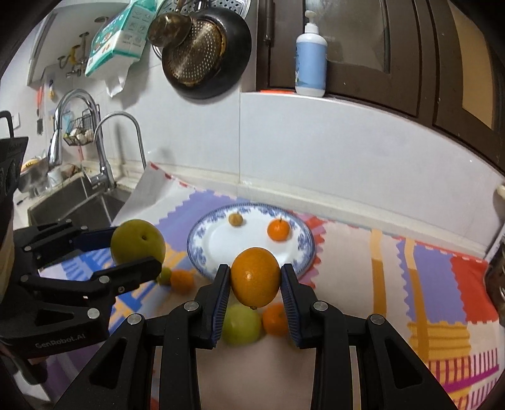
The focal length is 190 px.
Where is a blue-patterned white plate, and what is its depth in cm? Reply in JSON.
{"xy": [214, 242], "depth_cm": 33.4}
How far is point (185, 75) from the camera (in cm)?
30.3
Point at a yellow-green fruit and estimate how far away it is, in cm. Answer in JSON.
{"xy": [135, 239], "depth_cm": 12.5}
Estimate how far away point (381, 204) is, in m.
0.335
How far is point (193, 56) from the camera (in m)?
0.270
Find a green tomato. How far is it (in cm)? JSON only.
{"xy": [242, 322], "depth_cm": 17.8}
